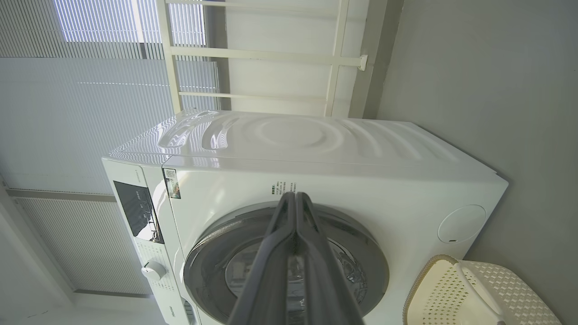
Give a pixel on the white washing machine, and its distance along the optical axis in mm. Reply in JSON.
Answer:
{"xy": [316, 153], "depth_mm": 455}

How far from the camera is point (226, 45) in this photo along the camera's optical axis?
1.033m

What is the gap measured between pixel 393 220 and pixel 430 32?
61.1 cm

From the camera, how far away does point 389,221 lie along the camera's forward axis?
430mm

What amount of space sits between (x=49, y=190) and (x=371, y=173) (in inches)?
81.12

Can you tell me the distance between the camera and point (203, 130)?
1.720 ft

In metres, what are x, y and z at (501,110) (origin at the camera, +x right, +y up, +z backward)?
(0.438, 0.105, -0.447)

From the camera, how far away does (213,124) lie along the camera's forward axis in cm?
56.5

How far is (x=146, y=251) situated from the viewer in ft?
1.586

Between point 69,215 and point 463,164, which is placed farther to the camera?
point 69,215

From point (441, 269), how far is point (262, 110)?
963mm

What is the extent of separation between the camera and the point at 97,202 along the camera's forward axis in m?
1.473

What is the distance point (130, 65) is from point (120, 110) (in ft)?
0.858

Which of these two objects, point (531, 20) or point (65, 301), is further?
point (65, 301)

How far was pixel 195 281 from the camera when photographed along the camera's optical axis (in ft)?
1.467

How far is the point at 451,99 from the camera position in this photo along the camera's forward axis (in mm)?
587

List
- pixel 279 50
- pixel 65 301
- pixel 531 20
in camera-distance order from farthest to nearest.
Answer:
pixel 65 301 > pixel 279 50 > pixel 531 20

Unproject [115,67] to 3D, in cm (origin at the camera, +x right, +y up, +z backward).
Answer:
(-89.8, 48.3, -111.1)

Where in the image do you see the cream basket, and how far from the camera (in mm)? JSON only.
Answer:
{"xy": [434, 293], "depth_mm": 482}
